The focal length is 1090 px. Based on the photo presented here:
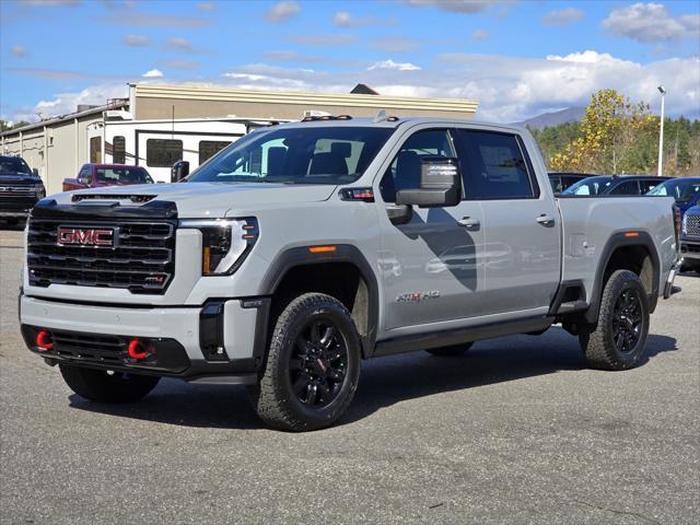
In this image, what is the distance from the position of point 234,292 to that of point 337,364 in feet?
3.47

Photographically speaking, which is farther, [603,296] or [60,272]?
[603,296]

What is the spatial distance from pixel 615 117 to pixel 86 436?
53.3 m

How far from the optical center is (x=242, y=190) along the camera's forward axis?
657 cm

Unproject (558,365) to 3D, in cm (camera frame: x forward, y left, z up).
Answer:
(959, -184, -91)

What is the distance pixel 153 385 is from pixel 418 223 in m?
2.18

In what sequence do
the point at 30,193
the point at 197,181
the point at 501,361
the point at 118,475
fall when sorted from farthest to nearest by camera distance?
the point at 30,193
the point at 501,361
the point at 197,181
the point at 118,475

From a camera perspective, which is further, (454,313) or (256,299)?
(454,313)

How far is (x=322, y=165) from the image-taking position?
24.3 ft

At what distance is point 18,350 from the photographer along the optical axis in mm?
9562

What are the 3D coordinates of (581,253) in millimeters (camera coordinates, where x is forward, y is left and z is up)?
(8766, -1868, 75)

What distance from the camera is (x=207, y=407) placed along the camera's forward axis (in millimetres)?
7383

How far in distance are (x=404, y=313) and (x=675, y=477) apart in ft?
7.08

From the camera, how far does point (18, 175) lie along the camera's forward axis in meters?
28.1

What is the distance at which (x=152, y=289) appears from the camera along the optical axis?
618cm

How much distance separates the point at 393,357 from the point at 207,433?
3.54 meters

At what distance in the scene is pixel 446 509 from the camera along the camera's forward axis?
5.10 metres

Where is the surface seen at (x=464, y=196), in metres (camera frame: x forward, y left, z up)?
(7.79, -0.82, 0.47)

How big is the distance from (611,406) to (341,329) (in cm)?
215

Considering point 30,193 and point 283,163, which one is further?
point 30,193

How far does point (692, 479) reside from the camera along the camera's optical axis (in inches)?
228

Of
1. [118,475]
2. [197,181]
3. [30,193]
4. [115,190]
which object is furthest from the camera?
[30,193]

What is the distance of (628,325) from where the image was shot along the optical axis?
938 centimetres
